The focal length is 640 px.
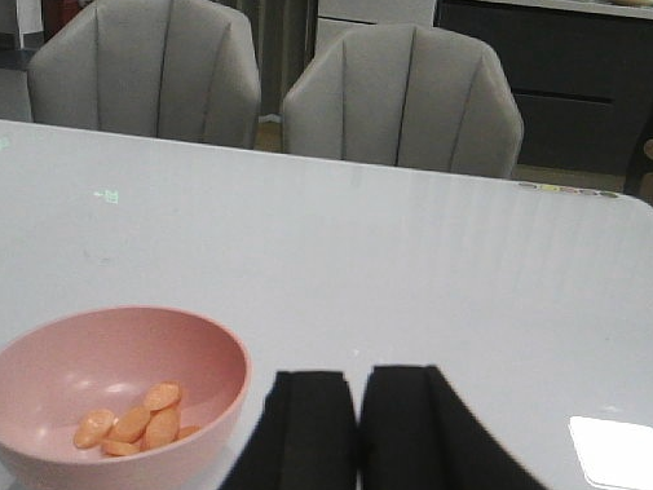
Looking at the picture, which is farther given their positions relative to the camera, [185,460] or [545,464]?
[545,464]

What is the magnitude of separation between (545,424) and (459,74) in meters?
1.025

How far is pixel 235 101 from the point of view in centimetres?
134.2

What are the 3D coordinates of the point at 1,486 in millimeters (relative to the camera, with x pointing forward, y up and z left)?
(345, -128, 172)

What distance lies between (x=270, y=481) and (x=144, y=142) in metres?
0.900

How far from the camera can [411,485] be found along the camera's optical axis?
0.299 feet

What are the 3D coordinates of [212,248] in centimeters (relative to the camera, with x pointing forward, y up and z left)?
(63.2, -0.4, 11.2)

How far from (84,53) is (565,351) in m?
1.226

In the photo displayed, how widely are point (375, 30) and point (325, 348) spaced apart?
103.6 centimetres

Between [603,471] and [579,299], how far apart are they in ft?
0.788

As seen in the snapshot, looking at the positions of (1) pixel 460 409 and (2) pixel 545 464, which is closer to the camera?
(1) pixel 460 409

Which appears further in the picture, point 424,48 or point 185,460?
point 424,48

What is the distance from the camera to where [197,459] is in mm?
318

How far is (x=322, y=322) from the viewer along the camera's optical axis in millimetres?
525

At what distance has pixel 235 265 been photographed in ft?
1.984

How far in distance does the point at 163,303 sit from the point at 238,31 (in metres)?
1.002

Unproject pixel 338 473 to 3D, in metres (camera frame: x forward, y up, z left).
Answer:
(0.092, -0.033, -0.002)

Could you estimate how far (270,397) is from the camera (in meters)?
0.120

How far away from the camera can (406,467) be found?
95 mm

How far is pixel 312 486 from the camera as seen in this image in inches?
3.46

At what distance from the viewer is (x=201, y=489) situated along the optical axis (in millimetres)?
354

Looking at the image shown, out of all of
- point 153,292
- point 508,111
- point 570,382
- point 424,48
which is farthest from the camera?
point 424,48

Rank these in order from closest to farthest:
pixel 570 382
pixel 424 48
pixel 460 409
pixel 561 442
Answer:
1. pixel 460 409
2. pixel 561 442
3. pixel 570 382
4. pixel 424 48
